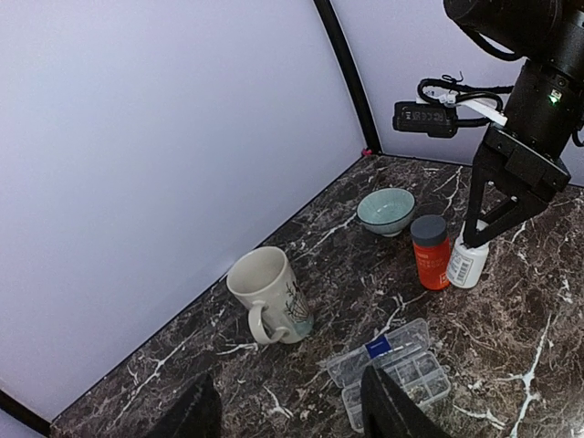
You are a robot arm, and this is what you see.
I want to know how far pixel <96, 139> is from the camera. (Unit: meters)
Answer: That's 0.495m.
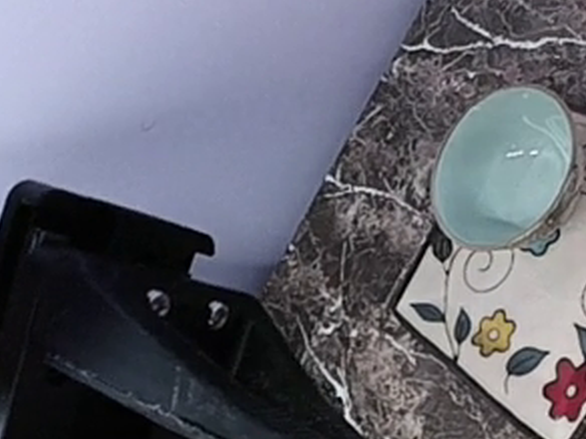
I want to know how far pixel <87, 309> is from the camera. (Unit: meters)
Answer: That's 0.134m.
